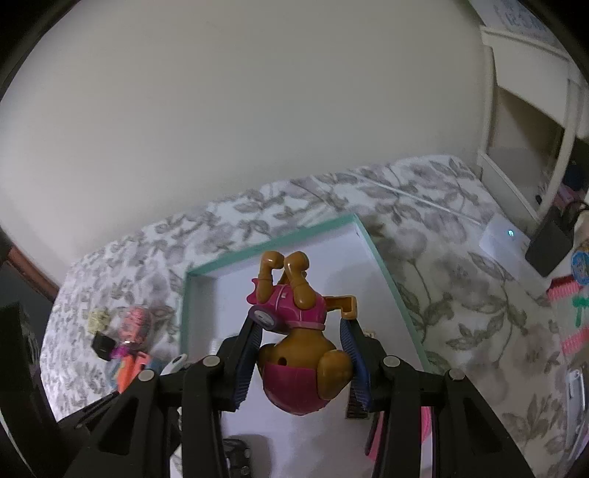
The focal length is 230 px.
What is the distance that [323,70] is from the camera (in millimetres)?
254

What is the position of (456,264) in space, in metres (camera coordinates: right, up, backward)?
(0.181, -0.006, -0.214)

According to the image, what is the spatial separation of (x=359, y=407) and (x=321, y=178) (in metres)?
0.331

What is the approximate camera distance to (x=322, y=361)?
0.280 feet

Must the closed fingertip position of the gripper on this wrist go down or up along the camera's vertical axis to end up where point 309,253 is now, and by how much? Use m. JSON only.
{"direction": "up", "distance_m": 0.043}

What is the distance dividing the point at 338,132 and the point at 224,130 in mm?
195

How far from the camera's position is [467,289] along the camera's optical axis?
0.194m

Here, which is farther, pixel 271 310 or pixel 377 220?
pixel 377 220

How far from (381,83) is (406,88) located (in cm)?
4.5

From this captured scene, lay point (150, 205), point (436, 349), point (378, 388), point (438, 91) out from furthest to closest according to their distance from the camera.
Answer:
point (150, 205)
point (438, 91)
point (436, 349)
point (378, 388)

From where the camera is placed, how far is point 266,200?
1.198 ft

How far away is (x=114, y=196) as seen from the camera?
1.327ft

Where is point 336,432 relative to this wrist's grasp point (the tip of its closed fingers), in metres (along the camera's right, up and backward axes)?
(0.032, -0.115, -0.024)

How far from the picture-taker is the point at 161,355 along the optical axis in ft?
0.802

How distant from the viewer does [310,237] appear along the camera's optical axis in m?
0.271

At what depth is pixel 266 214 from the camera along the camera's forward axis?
34.3 cm

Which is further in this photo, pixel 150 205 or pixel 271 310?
pixel 150 205

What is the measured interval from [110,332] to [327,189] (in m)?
0.463

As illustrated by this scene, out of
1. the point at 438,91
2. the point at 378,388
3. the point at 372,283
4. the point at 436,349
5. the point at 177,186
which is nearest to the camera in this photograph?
the point at 378,388

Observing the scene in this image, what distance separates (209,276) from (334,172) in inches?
10.28

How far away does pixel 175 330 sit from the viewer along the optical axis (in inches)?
10.36

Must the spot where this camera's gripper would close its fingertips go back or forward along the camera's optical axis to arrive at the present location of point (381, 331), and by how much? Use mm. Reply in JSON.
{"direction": "forward", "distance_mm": 69}

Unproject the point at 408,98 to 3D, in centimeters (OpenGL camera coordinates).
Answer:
(18.5, 26.9, -27.6)

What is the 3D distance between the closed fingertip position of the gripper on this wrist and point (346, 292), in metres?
0.115

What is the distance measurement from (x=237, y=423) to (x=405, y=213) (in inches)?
12.54

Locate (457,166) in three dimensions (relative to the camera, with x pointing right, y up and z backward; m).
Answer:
(0.281, 0.164, -0.302)
